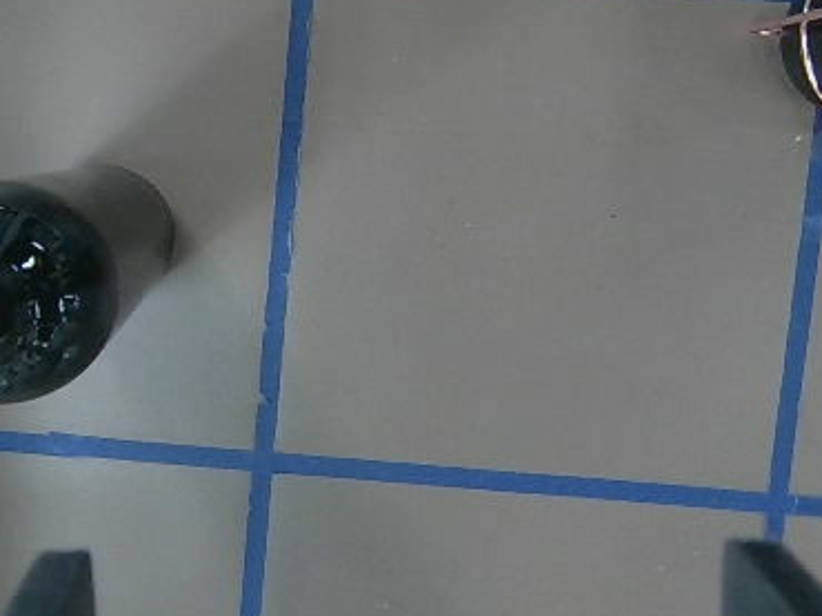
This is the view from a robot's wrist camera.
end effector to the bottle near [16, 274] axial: 5.9 inches
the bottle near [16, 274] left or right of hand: Left
